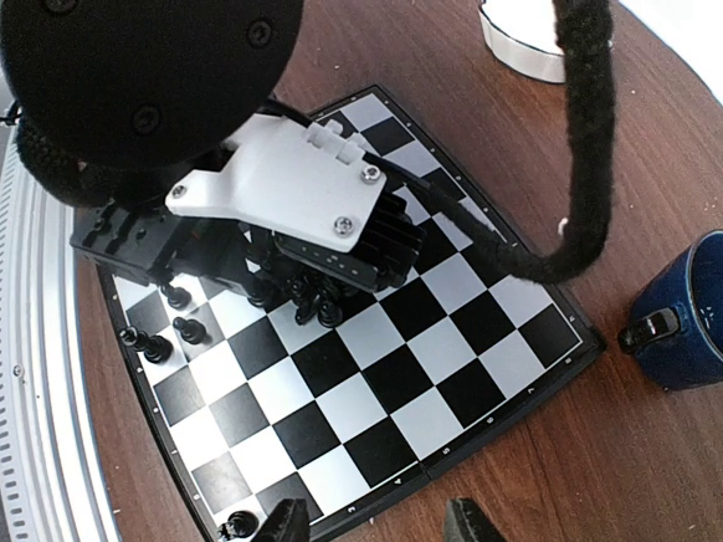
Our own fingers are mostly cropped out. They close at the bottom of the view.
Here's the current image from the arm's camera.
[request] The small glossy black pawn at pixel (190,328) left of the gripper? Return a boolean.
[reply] true
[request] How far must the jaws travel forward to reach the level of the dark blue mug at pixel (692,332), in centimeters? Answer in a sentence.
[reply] The approach-axis offset between the TCP and the dark blue mug at pixel (692,332) is 9.6 centimetres.
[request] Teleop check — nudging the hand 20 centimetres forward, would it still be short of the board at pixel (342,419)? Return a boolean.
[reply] false
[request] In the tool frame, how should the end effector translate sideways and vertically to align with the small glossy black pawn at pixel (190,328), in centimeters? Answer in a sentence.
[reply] The in-plane displacement from the gripper axis to the small glossy black pawn at pixel (190,328) amounts to 11.8 centimetres to the left and 3.6 centimetres down.
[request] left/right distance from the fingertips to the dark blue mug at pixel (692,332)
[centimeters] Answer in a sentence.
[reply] The left/right gap between the gripper fingers and the dark blue mug at pixel (692,332) measures 17.3 centimetres to the right.
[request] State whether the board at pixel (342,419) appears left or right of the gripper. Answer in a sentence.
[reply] The lateral correction needed for the board at pixel (342,419) is to the left.
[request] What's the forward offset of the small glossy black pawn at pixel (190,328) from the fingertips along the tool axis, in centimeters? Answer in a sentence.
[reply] The approach depth from the fingertips to the small glossy black pawn at pixel (190,328) is about 16.4 centimetres.
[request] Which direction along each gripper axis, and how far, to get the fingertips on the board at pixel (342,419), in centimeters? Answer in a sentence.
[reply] In gripper coordinates, the offset from the fingertips to the board at pixel (342,419) is 1.8 centimetres to the left, 7.7 centimetres down and 12.9 centimetres forward.
